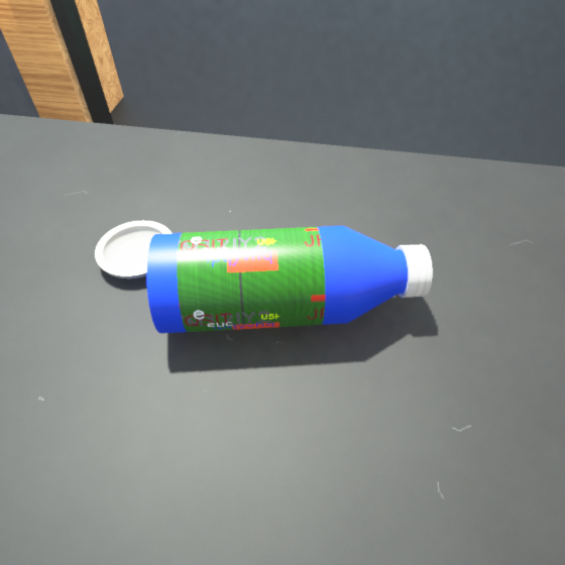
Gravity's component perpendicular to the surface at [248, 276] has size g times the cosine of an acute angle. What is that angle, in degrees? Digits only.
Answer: 38
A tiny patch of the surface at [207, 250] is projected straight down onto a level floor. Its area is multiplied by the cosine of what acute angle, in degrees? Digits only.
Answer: 6
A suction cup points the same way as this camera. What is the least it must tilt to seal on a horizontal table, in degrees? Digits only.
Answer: 40
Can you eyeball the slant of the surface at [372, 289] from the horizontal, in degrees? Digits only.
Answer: 67
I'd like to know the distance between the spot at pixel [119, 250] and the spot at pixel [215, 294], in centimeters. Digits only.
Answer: 11.3
